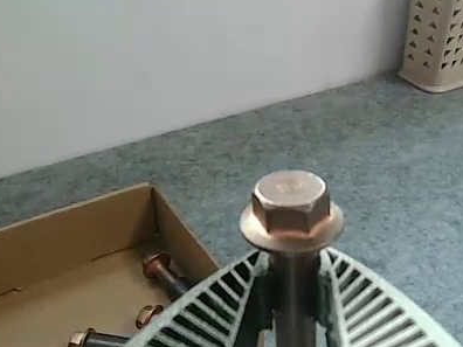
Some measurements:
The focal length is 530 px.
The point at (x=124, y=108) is 35 millimetres above the work surface.
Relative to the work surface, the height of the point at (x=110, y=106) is 41 millimetres.
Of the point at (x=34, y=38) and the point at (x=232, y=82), the point at (x=232, y=82) is lower.
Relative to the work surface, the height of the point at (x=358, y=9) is 90 millimetres.
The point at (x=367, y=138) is 0 millimetres above the work surface.
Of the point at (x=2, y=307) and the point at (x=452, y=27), the point at (x=452, y=27) is higher.
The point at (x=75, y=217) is 46 millimetres above the work surface.
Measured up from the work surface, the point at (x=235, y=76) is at 43 millimetres.
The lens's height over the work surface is 280 millimetres.
